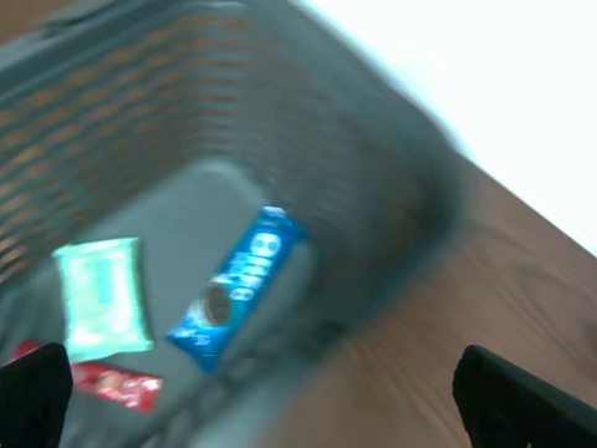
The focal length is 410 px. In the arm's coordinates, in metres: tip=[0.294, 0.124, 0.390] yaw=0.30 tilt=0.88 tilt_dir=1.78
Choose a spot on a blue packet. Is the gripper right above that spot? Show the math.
Blue packet: pixel (217, 315)
Spot straight below the gripper: (220, 395)
Offset right in the image ≈ -0.008 m
Offset up in the image ≈ 0.080 m
Image right, in the arm's axes = (cos(yaw), sin(yaw)) = (cos(0.30), sin(0.30)) = (0.955, 0.296)
Image up, in the arm's axes = (-sin(yaw), cos(yaw)) = (-0.296, 0.955)
Move = offset right · image right + offset up · image up = -0.008 · (0.955, 0.296) + 0.080 · (-0.296, 0.955) = (-0.031, 0.074) m
Target = tip + move = (0.294, 0.124) + (-0.031, 0.074) = (0.263, 0.198) m
Length of the move = √((-0.031)² + 0.074²) = 0.080 m
Lined up (within 0.02 m)? 0.080 ≥ 0.02, so no
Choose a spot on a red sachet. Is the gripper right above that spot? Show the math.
Red sachet: pixel (121, 386)
Spot straight below the gripper: (220, 395)
Offset right in the image ≈ -0.104 m
Offset up in the image ≈ 0.006 m
Image right, in the arm's axes = (cos(yaw), sin(yaw)) = (cos(0.30), sin(0.30)) = (0.955, 0.296)
Image up, in the arm's axes = (-sin(yaw), cos(yaw)) = (-0.296, 0.955)
Move = offset right · image right + offset up · image up = -0.104 · (0.955, 0.296) + 0.006 · (-0.296, 0.955) = (-0.101, -0.025) m
Target = tip + move = (0.294, 0.124) + (-0.101, -0.025) = (0.193, 0.099) m
Length of the move = √((-0.101)² + (-0.025)²) = 0.104 m
Lined up (within 0.02 m)? 0.104 ≥ 0.02, so no
